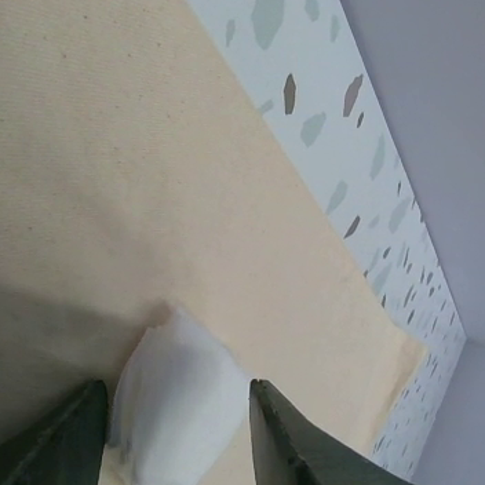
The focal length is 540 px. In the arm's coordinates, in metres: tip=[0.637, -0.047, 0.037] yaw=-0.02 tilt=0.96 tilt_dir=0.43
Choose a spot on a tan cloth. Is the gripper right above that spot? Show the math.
Tan cloth: pixel (15, 159)
Where the gripper would land: (162, 379)
Error right in the image ≈ -0.029 m
Error up in the image ≈ 0.065 m
Image right, in the arm's axes = (cos(yaw), sin(yaw)) = (cos(-0.02), sin(-0.02)) = (1.000, -0.020)
Image up, in the arm's axes = (-sin(yaw), cos(yaw)) = (0.020, 1.000)
Move = error right × image right + error up × image up = -0.029 × (1.000, -0.020) + 0.065 × (0.020, 1.000) = (-0.028, 0.066) m
New position = tip + move = (0.637, -0.047) + (-0.028, 0.066) = (0.609, 0.019) m
Length of the move = √((-0.028)² + 0.066²) = 0.072 m
Lined up (within 0.02 m)? 0.072 ≥ 0.02, so no
